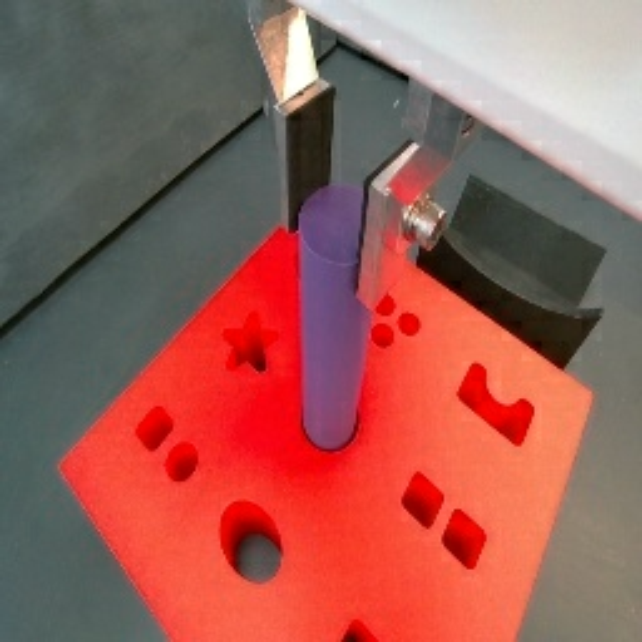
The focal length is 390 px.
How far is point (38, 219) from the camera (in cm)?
33.4
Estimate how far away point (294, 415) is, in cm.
23.5
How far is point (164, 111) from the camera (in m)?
0.397
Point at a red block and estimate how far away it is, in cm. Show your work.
Location: (435, 522)
Edges: (122, 398), (547, 534)
Size in pixels = √((547 − 122)² + (534 − 398)²) = 446 px
Physical size ≈ 24.7 cm
Depth = focal length × physical size / size in pixels = 390 × 24.7 / 446 = 21.6 cm
